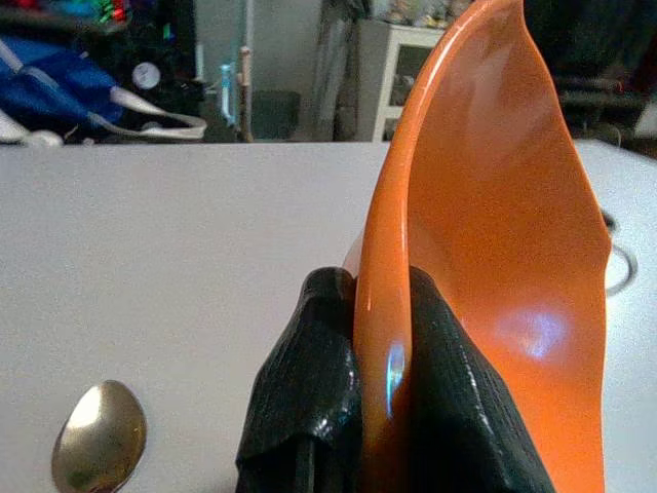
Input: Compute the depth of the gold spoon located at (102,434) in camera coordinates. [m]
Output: 0.221 m
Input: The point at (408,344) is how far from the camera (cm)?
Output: 6.4 cm
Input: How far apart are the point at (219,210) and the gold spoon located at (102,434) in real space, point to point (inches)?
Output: 11.0 in
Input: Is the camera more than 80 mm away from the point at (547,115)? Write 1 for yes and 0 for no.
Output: 1
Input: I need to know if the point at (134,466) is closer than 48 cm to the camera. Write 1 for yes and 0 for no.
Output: 1
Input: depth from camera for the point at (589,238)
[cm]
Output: 19.8 cm
